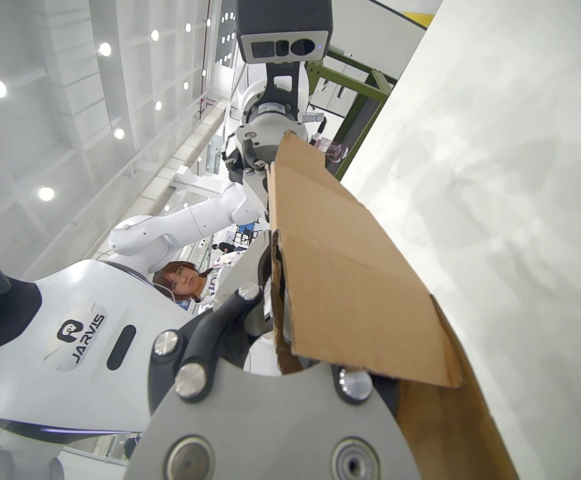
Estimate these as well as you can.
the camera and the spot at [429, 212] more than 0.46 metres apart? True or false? false
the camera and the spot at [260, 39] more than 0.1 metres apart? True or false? true
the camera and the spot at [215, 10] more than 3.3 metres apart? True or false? true
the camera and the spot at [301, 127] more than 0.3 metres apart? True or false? false
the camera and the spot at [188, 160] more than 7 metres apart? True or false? false
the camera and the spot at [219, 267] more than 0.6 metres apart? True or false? true
